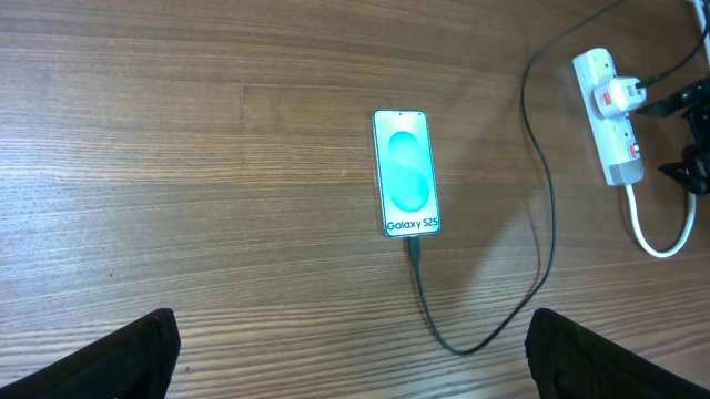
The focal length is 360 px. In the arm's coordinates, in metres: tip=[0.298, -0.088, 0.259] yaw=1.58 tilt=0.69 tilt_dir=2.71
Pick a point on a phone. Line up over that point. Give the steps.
Phone: at (401, 126)
Where the gripper would land: (261, 276)
Gap right in the image ≈ 0.150 m
Gap up in the image ≈ 0.170 m
Image right, in the arm's axes = (cos(yaw), sin(yaw)) = (cos(1.58), sin(1.58)) = (-0.009, 1.000)
Image up, in the arm's axes = (-sin(yaw), cos(yaw)) = (-1.000, -0.009)
Move = gap right · image right + gap up · image up = 0.150 · (-0.009, 1.000) + 0.170 · (-1.000, -0.009) = (-0.171, 0.148) m
New position = tip + move = (0.298, -0.088) + (-0.171, 0.148) = (0.127, 0.060) m
Length of the move = √((-0.171)² + 0.148²) = 0.226 m
Lined up already (within 0.02 m)? 0.226 ≥ 0.02, so no
